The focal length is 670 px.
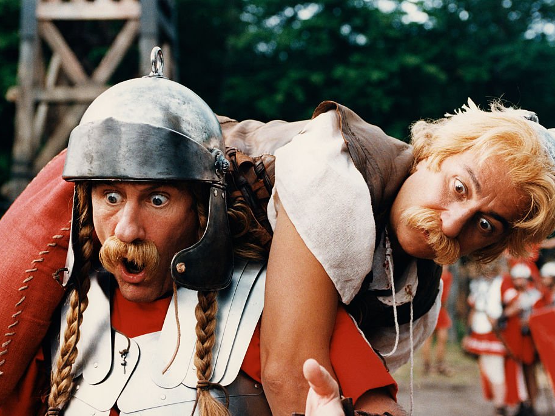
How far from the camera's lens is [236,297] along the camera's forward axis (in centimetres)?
196

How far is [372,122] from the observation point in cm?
1219

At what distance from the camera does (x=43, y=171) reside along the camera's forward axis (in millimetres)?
2201

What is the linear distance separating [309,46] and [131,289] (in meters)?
10.9

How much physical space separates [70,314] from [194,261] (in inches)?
16.9

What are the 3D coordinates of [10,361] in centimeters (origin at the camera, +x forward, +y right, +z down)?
(192, -77, 44)

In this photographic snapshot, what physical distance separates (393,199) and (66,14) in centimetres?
466

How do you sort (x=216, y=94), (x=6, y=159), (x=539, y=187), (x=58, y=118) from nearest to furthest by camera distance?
(x=539, y=187) → (x=58, y=118) → (x=6, y=159) → (x=216, y=94)

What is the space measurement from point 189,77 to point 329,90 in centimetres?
315

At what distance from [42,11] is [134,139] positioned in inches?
181

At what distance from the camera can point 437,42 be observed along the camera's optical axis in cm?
1265

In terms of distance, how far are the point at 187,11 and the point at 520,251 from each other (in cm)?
1230

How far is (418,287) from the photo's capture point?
7.24 feet

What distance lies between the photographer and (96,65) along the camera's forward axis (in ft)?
38.6

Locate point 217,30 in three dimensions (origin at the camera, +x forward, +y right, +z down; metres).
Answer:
(13.73, -1.23, -3.65)

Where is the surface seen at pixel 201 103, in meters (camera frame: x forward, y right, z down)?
(1.98, -0.22, -0.31)

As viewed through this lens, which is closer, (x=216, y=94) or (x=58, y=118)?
(x=58, y=118)

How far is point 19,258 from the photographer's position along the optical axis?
1960 millimetres

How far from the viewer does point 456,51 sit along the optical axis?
491 inches

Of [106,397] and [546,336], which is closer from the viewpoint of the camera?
[106,397]

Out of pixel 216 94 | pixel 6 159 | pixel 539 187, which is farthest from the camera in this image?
pixel 216 94

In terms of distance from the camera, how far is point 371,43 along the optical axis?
12031mm

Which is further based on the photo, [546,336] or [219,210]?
[546,336]
